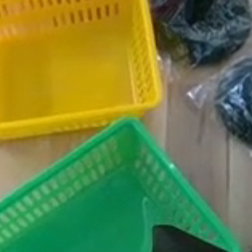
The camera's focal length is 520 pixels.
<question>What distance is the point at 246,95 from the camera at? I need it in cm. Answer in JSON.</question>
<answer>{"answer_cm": 41.0}</answer>
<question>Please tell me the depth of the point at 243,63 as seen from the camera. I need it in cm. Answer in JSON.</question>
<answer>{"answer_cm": 42.3}</answer>
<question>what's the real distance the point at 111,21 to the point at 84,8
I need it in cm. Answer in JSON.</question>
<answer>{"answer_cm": 2.7}</answer>
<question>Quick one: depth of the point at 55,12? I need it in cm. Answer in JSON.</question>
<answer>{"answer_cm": 42.1}</answer>
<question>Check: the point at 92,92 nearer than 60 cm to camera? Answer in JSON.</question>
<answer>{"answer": true}</answer>
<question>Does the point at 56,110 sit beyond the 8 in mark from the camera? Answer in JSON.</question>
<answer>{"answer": true}</answer>
